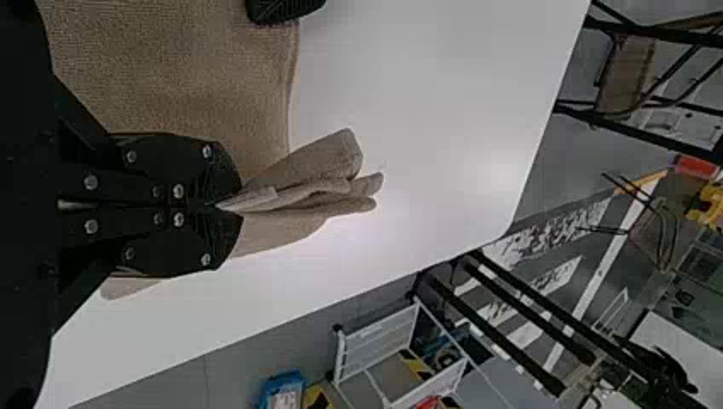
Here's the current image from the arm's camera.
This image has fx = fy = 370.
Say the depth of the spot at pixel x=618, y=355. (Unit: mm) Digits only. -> 1593
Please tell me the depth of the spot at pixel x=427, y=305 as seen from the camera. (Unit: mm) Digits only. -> 2407
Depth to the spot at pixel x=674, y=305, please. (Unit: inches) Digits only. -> 274.7
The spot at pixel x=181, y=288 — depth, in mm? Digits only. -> 367
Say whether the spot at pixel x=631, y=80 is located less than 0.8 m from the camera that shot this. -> No
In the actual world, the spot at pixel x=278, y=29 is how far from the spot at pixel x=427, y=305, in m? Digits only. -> 2.307
